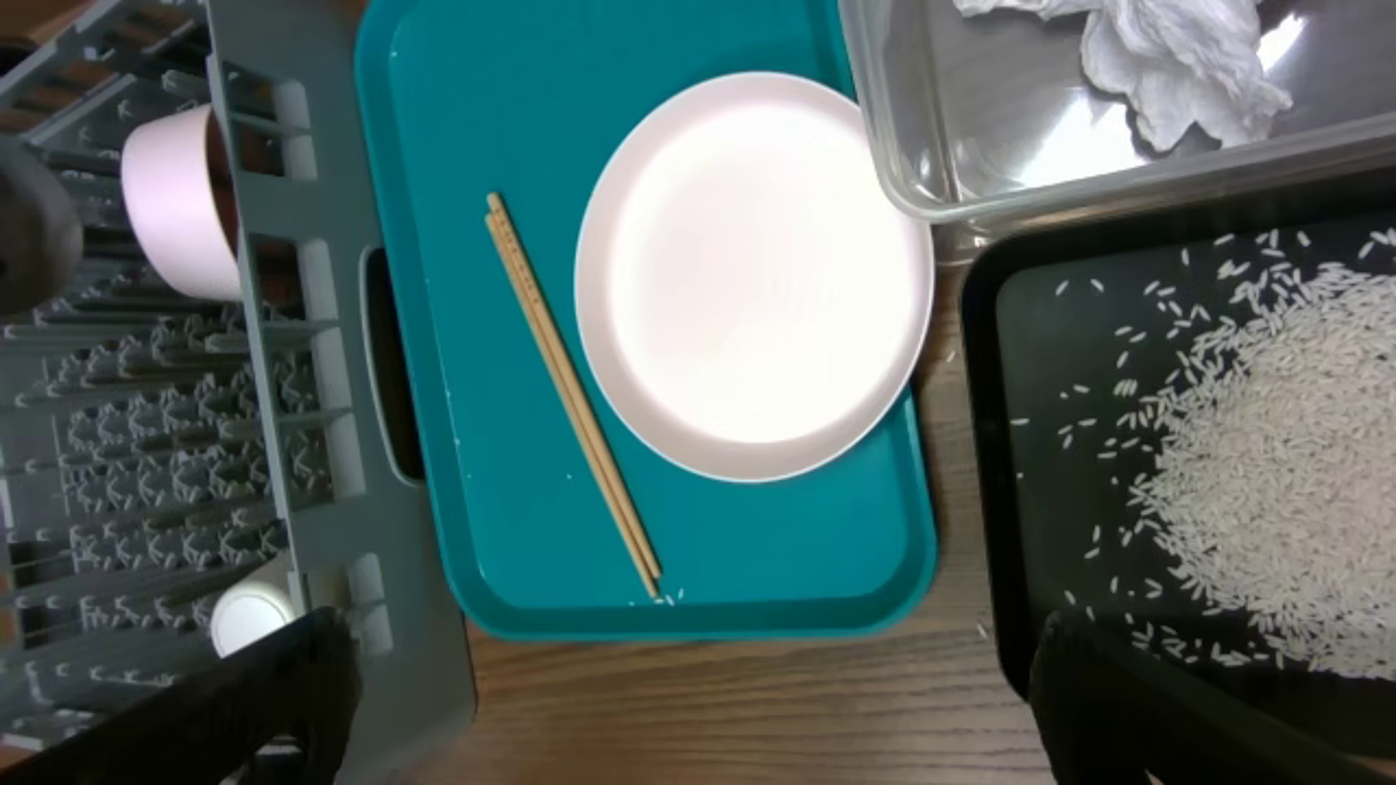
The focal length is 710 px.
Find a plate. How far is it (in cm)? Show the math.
Position in the image: (753, 271)
Opposite edges: (649, 113), (847, 447)
Apparent size = √((847 - 649)² + (447 - 113)²) = 388 px
True size ≈ 18.9 cm
Distance = focal length × true size / apparent size = 710 × 18.9 / 388 = 34.6 cm
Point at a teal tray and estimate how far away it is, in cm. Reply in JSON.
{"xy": [461, 548], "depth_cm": 44.8}
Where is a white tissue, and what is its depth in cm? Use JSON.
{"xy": [1178, 55], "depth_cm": 22.4}
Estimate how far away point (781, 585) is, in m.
0.36
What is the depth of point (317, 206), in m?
0.42
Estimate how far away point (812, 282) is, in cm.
33.4
